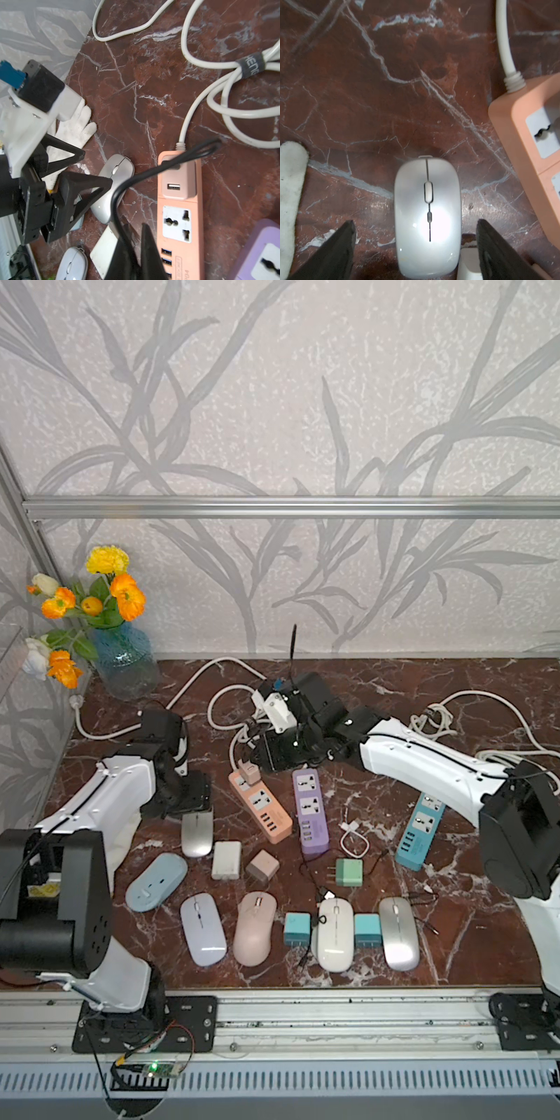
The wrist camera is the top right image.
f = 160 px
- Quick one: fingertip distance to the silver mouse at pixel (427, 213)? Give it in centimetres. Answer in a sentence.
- That's about 3.1 centimetres.
